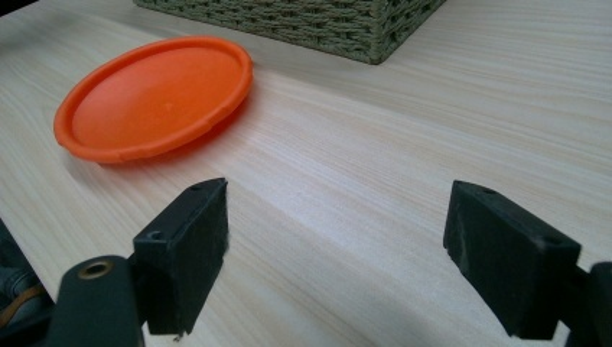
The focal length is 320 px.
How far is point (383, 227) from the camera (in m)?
0.156
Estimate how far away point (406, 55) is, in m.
0.247
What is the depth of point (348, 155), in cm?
19.0
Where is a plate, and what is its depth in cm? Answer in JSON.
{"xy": [156, 99], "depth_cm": 25.5}
